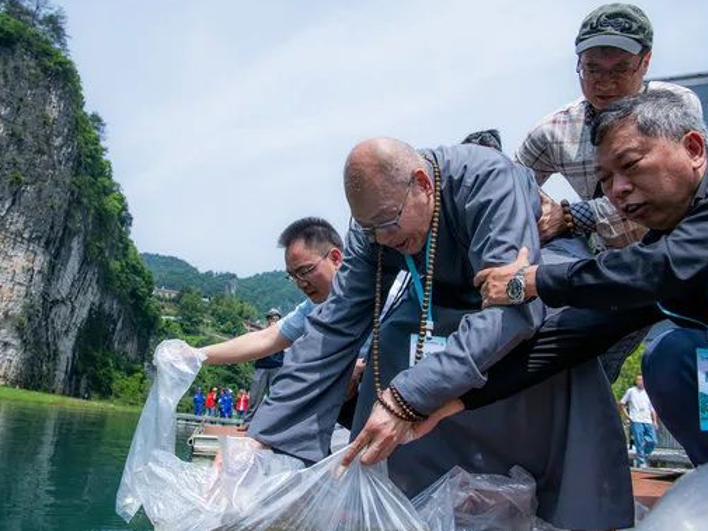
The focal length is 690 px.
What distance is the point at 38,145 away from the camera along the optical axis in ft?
148

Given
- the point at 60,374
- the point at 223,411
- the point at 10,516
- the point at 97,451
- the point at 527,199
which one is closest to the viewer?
the point at 527,199

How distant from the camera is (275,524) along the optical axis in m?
1.81

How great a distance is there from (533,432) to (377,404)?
1.79 feet

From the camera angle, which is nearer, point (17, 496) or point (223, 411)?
point (17, 496)

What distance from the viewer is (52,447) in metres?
10.1

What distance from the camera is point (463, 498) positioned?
6.63 ft

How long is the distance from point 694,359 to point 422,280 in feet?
2.84

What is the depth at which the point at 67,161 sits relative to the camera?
1869 inches

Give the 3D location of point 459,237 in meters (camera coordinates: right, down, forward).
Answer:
(0.34, -0.09, 2.23)

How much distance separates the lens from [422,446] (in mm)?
2279

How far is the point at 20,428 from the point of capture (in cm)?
1333

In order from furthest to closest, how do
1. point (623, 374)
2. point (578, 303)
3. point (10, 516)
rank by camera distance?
point (623, 374)
point (10, 516)
point (578, 303)

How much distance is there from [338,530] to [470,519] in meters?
0.43

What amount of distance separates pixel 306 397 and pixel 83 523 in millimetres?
3375

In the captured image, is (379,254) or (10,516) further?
(10,516)

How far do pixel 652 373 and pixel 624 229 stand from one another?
26.3 inches

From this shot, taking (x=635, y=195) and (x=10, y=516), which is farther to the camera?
(x=10, y=516)

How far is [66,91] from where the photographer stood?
4726 centimetres

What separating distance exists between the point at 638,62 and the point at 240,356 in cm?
211

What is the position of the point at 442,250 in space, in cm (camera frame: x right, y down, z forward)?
(29, -5, 225)

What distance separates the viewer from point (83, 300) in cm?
5243

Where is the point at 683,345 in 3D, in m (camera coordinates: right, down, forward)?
(0.85, 0.21, 1.76)
